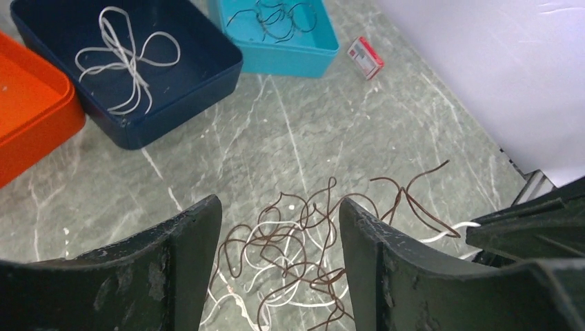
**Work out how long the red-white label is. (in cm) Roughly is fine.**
About 7 cm.

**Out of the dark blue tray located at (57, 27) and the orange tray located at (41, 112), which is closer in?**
The orange tray.

